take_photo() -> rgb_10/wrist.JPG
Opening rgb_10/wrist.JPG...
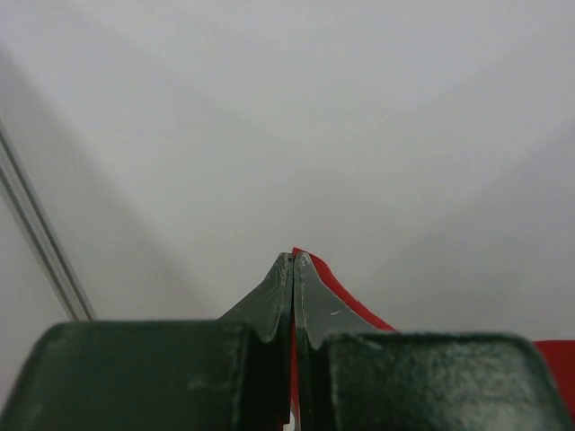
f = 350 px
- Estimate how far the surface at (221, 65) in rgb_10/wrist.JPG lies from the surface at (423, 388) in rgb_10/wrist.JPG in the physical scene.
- Around 19.6 inches.
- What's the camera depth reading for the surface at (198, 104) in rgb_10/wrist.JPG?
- Estimated at 19.2 inches.
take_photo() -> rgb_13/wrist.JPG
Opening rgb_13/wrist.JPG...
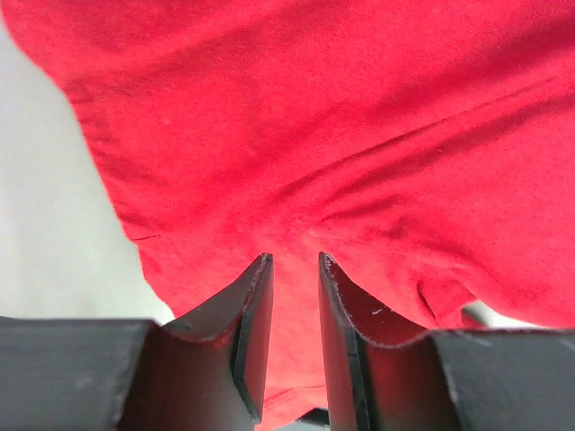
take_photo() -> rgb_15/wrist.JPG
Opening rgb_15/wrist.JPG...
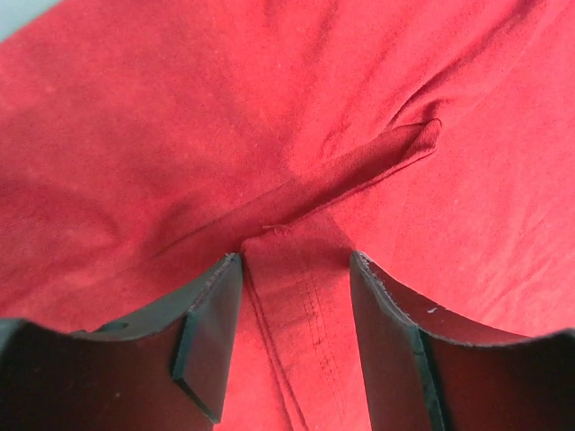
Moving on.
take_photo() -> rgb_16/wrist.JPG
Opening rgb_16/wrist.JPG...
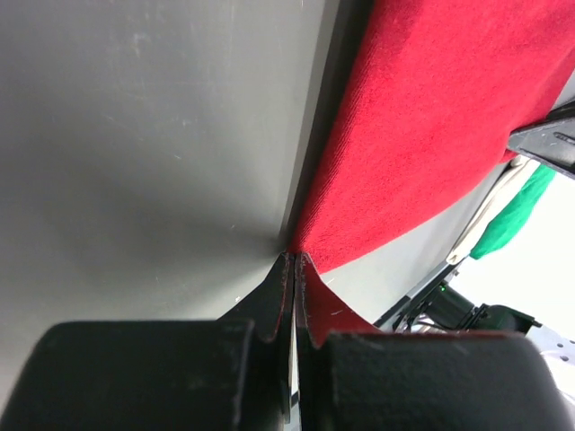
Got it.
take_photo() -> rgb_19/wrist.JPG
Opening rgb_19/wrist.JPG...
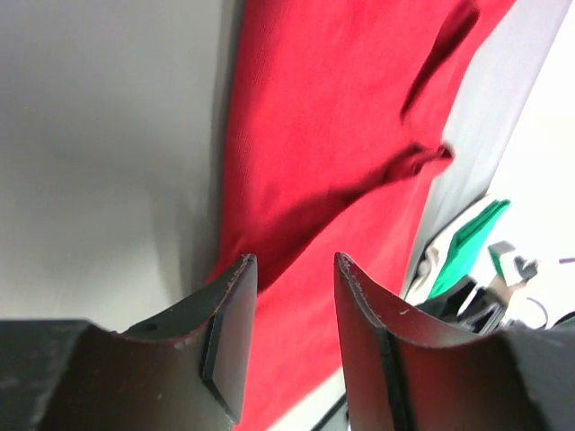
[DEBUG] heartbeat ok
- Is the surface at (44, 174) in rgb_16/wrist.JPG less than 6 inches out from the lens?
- Yes.
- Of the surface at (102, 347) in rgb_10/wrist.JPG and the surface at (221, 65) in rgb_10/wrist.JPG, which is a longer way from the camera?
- The surface at (221, 65) in rgb_10/wrist.JPG is farther.
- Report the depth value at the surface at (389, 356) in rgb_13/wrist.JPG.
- 1.7 inches, roughly.
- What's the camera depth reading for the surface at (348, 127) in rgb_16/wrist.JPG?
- Approximately 4.8 inches.
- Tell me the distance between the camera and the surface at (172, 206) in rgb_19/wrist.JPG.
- 5.5 inches.
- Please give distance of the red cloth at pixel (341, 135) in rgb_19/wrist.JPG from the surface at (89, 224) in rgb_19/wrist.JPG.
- Roughly 5.2 inches in a straight line.
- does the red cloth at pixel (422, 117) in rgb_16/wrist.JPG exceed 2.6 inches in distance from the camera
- Yes.
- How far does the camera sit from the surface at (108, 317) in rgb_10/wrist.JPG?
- Roughly 26.8 inches.
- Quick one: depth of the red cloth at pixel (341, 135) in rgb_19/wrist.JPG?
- The camera is 7.6 inches from the red cloth at pixel (341, 135) in rgb_19/wrist.JPG.
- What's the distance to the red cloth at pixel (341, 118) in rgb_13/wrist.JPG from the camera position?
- 6.2 inches from the camera.
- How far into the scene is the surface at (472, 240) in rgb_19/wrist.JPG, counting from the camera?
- Roughly 20.3 inches from the viewpoint.
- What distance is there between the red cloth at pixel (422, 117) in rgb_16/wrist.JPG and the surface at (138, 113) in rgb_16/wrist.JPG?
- approx 4.9 inches
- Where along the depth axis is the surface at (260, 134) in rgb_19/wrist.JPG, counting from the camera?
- 5.7 inches or so.
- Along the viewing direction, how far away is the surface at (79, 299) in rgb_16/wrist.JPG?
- Its depth is about 3.6 inches.
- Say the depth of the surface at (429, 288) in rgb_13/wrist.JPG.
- Its depth is about 7.9 inches.
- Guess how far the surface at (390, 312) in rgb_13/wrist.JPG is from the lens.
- Close to 3.3 inches.
